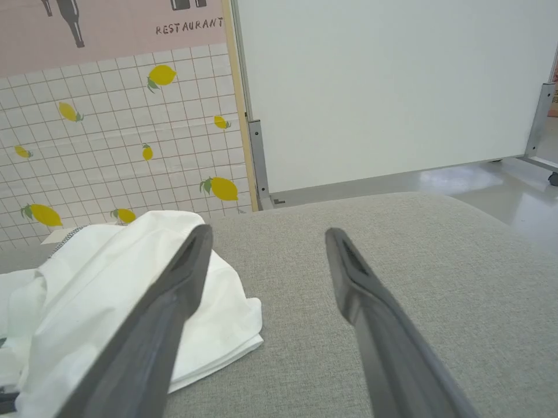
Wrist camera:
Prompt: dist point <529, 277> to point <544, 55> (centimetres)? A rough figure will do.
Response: About 122 centimetres

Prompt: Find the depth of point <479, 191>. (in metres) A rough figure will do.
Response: About 1.15 metres

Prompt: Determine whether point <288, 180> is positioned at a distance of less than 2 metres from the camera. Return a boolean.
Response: True

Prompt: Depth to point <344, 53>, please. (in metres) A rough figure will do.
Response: About 0.94 metres

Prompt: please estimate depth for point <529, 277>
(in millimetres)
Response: About 285 millimetres

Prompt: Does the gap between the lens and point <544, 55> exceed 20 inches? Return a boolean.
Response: True

